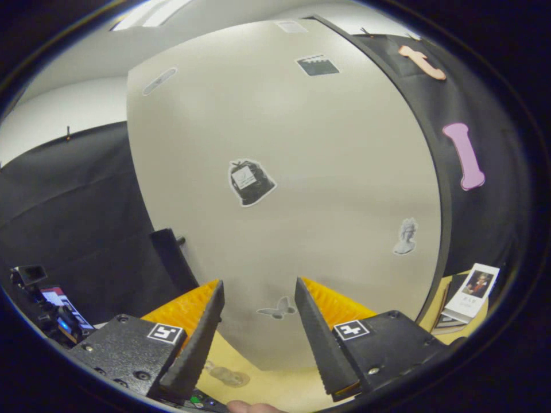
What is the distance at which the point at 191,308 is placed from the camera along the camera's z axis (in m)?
0.088

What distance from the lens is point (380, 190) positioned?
0.117m

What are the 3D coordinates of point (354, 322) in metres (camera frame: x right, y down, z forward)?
(0.042, 0.064, 0.069)

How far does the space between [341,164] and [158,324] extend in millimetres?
153

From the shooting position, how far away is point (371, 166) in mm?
115

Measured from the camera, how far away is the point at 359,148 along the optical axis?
114 mm

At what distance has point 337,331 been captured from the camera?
6.5cm

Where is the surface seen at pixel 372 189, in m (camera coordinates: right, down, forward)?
(0.069, -0.014, 0.119)

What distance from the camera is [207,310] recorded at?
0.295ft

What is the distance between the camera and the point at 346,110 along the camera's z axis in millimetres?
109

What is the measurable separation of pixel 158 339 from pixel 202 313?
1.59 inches

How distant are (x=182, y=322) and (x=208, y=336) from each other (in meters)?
0.019

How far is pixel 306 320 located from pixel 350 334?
48 mm

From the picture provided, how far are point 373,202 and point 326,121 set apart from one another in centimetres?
7.2

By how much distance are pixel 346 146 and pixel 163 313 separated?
0.168 m

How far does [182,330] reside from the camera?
0.059 meters

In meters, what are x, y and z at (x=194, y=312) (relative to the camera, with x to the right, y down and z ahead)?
(-0.045, 0.071, 0.084)

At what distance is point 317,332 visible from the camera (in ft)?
0.257
